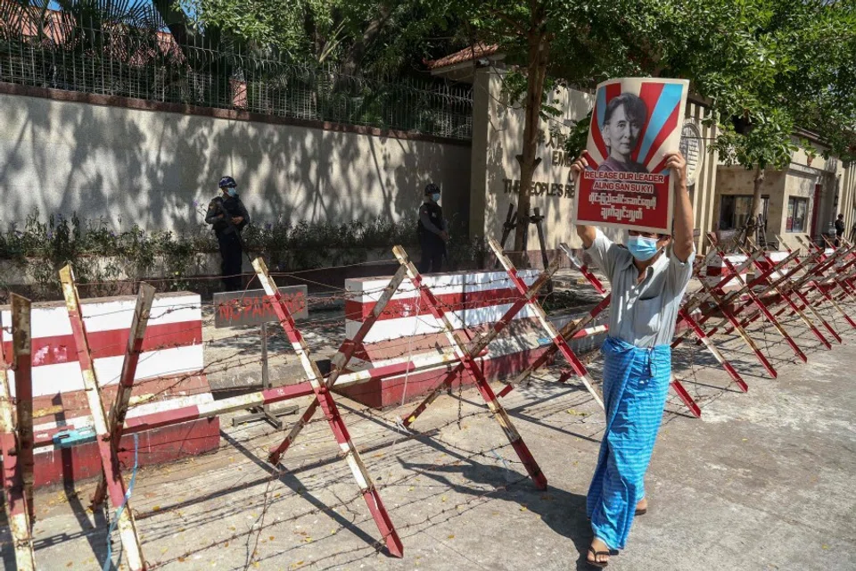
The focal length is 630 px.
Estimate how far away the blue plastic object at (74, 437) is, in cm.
359.8
